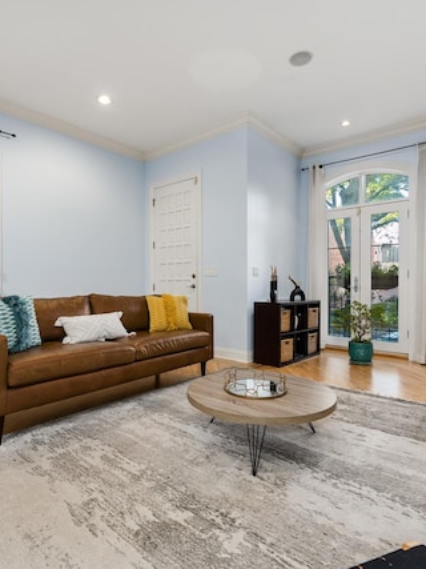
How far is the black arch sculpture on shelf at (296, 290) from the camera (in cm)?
466.0
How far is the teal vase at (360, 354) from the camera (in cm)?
426.2
